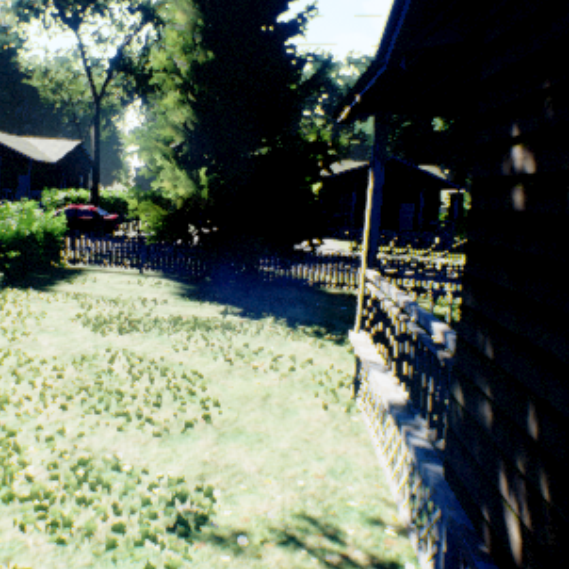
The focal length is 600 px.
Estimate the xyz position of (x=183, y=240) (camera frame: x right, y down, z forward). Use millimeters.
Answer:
(-3457, -1513, 19925)

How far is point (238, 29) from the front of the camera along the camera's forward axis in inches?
741

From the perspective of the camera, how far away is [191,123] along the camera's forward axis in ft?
57.8

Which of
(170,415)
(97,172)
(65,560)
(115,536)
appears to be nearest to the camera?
(65,560)

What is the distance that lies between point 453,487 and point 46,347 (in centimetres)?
808

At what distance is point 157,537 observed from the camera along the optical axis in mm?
5404

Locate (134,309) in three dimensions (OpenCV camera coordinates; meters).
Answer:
(-3.77, 0.62, 14.72)

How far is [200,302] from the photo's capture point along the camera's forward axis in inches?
644

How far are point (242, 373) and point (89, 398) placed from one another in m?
2.92

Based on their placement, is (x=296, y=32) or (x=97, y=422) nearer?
(x=97, y=422)

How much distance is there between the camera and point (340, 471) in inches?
291

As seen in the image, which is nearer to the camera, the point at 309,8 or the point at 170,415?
the point at 170,415

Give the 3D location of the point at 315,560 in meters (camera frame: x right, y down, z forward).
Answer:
(0.20, 2.28, 5.46)

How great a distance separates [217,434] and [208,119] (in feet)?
38.2

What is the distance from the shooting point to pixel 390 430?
7450 millimetres

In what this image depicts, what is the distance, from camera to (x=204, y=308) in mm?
15908

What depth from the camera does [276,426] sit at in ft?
27.8

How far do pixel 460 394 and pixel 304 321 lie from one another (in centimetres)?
1043

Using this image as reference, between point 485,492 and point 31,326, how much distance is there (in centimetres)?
1013

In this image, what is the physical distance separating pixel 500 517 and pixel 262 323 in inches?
437

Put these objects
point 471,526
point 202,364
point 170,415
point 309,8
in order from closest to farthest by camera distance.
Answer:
point 471,526 → point 170,415 → point 202,364 → point 309,8

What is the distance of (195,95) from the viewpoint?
17803 millimetres

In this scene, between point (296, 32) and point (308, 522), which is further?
point (296, 32)
